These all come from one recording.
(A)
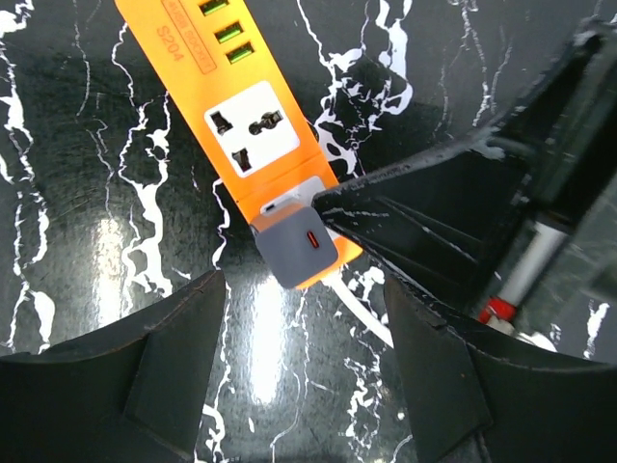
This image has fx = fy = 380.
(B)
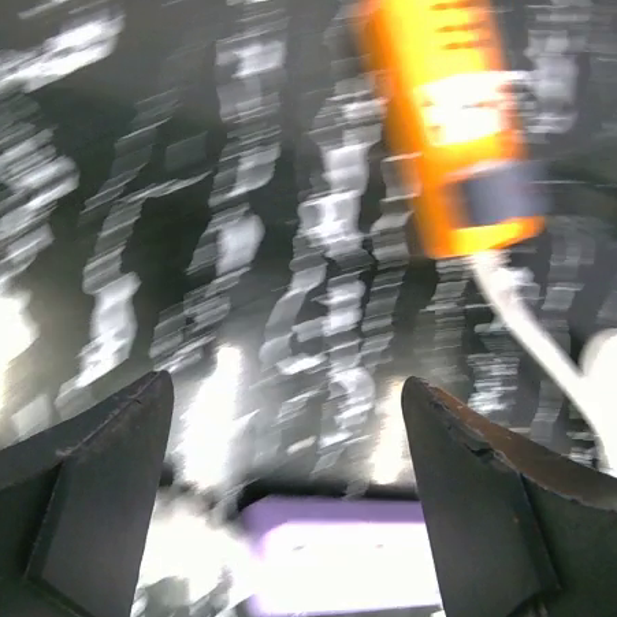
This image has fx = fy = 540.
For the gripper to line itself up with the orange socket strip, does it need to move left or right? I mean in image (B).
right
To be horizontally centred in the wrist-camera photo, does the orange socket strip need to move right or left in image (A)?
right
